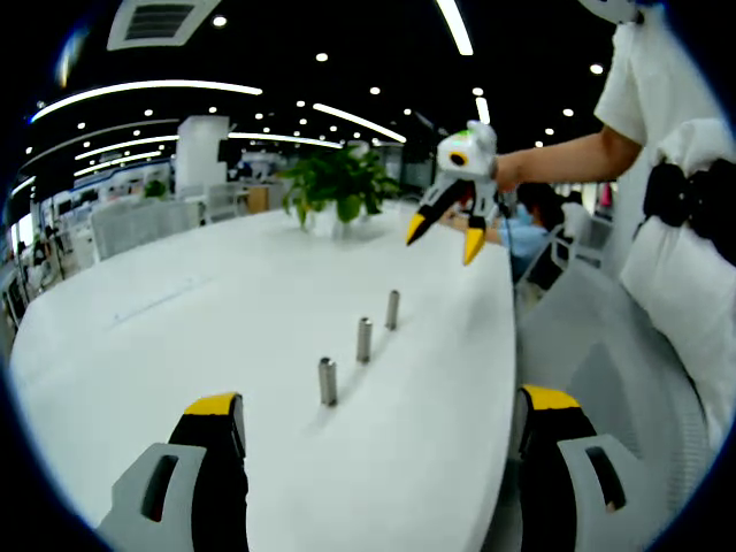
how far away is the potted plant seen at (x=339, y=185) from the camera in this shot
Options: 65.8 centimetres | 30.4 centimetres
65.8 centimetres
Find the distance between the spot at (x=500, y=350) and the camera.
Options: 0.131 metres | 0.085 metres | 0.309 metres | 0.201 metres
0.309 metres
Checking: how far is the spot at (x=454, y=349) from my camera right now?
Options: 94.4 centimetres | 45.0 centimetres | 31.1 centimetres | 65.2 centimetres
31.1 centimetres
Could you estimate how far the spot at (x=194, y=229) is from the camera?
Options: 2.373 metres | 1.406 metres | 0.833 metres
0.833 metres
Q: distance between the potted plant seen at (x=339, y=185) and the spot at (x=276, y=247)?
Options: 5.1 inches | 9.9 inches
9.9 inches
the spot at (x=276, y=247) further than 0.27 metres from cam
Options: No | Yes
Yes
